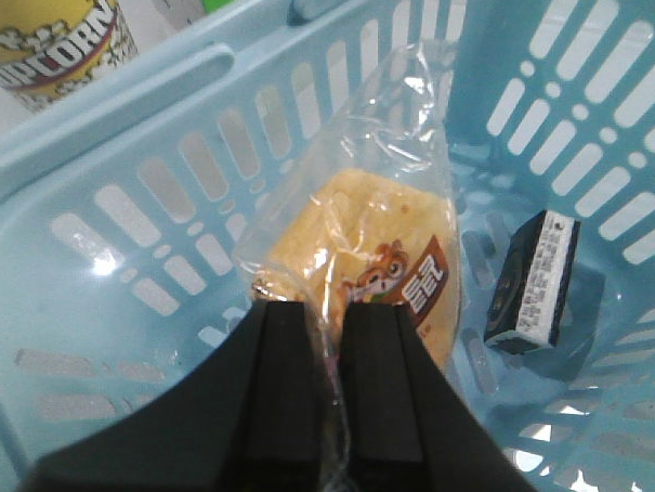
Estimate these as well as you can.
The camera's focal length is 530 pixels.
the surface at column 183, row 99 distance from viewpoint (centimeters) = 20
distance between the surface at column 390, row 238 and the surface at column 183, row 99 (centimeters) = 10
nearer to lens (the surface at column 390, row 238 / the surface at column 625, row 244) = surface at column 390, row 238
